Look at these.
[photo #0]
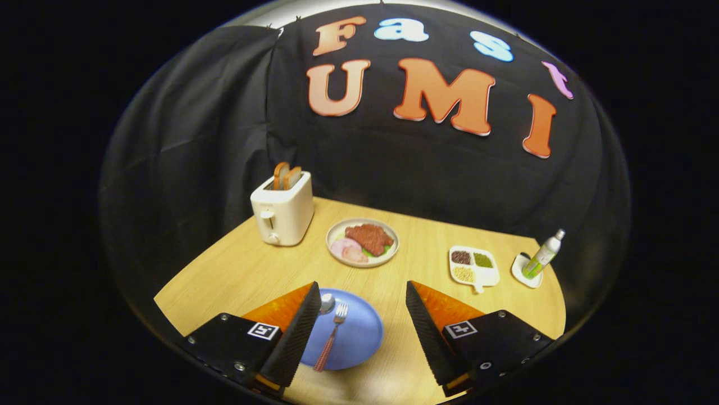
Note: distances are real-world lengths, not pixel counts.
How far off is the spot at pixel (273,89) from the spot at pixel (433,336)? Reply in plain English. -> Measured in 3D, the distance from the spot at pixel (433,336) to the spot at pixel (273,89) is 103.2 centimetres.
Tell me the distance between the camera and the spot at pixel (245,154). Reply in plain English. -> Seen from the camera, the spot at pixel (245,154) lies at a depth of 70.1 centimetres.
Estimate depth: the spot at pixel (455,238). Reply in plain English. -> From the viewpoint of this photo, the spot at pixel (455,238) is 54.6 centimetres away.
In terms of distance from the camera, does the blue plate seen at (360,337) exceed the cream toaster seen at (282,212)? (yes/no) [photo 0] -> no
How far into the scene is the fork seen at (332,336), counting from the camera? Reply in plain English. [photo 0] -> The fork seen at (332,336) appears at a camera distance of 24.6 centimetres.
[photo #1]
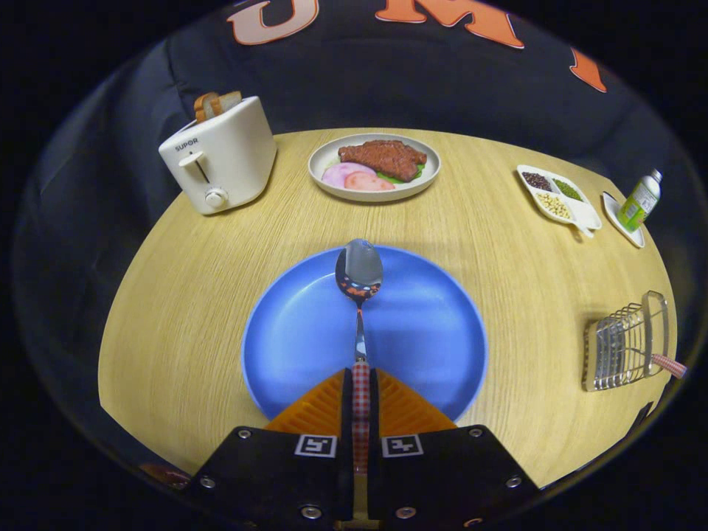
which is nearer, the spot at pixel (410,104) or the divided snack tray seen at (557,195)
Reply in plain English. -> Of the spot at pixel (410,104) and the divided snack tray seen at (557,195), the shallower in depth is the divided snack tray seen at (557,195).
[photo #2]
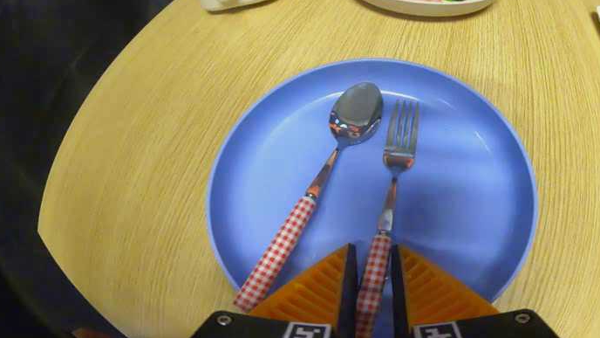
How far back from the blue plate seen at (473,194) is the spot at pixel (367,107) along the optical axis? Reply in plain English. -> The front-to-back separation from the blue plate seen at (473,194) back to the spot at pixel (367,107) is 3.0 centimetres.
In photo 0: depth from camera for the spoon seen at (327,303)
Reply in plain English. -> The spoon seen at (327,303) appears at a camera distance of 30.0 centimetres.
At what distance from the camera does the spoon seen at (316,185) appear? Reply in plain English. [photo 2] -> The spoon seen at (316,185) has a depth from the camera of 17.2 centimetres.
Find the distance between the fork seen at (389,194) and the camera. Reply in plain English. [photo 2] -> From the lens, the fork seen at (389,194) is about 17.1 centimetres away.
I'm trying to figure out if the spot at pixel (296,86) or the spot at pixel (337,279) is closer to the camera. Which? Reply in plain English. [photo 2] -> Between the spot at pixel (296,86) and the spot at pixel (337,279), the one more in the foreground is the spot at pixel (337,279).
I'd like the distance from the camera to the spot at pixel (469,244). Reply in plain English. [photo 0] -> Along the camera's viewing axis, the spot at pixel (469,244) is 51.7 centimetres out.
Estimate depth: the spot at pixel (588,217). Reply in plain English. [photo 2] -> The depth of the spot at pixel (588,217) is 12.5 centimetres.
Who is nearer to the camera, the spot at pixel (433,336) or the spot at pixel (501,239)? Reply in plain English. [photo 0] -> Depth-wise, of the spot at pixel (433,336) and the spot at pixel (501,239), the nearer is the spot at pixel (433,336).
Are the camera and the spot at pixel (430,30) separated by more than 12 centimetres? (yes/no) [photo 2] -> yes
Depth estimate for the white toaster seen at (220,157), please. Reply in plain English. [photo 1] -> From the lens, the white toaster seen at (220,157) is about 24.8 centimetres away.
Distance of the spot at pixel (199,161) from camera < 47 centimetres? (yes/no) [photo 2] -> yes
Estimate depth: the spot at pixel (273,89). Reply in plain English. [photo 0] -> The spot at pixel (273,89) appears at a camera distance of 61.2 centimetres.
